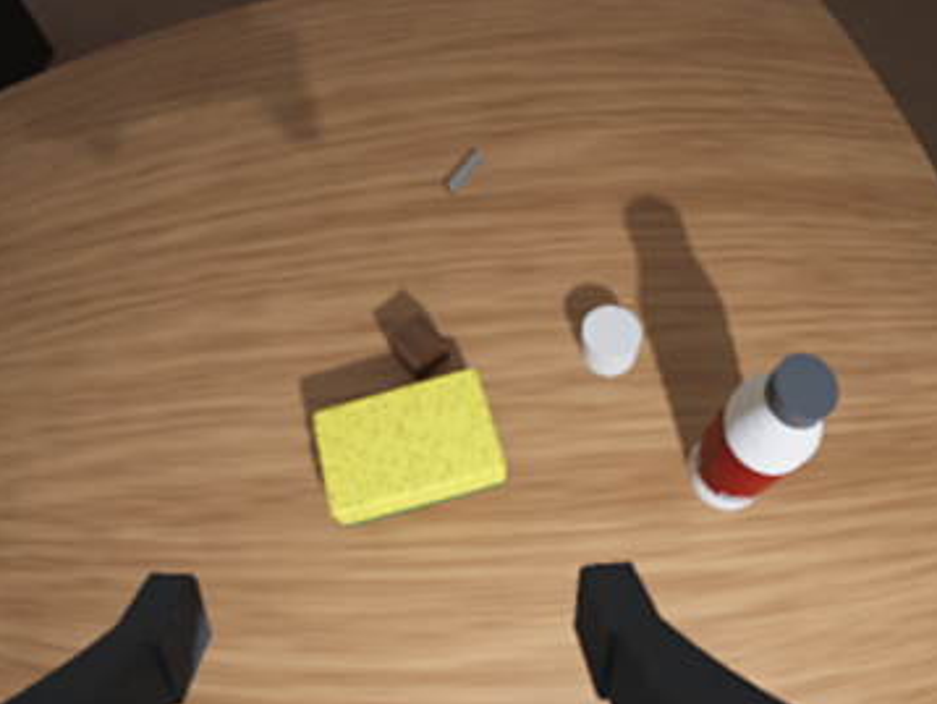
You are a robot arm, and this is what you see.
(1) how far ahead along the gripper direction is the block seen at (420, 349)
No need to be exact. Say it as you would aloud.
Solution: Twenty-five centimetres.
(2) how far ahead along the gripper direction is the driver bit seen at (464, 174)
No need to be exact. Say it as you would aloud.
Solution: Thirty-six centimetres.
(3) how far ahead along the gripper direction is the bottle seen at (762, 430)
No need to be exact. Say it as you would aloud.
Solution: Twelve centimetres.
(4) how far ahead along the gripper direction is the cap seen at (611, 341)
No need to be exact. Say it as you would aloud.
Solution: Twenty-four centimetres.
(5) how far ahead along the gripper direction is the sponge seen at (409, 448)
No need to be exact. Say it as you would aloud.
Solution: Twenty centimetres.
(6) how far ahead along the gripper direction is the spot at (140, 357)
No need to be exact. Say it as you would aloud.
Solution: Thirty centimetres.
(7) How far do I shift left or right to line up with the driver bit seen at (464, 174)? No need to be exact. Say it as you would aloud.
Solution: Right: four centimetres.
